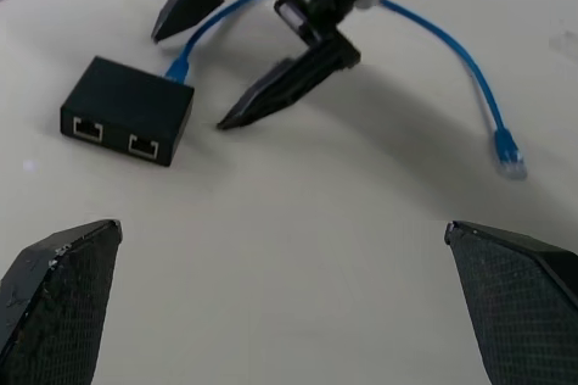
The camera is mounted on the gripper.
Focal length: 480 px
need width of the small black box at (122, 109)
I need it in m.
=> 0.055 meters
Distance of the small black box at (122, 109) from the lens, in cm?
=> 22.4 centimeters
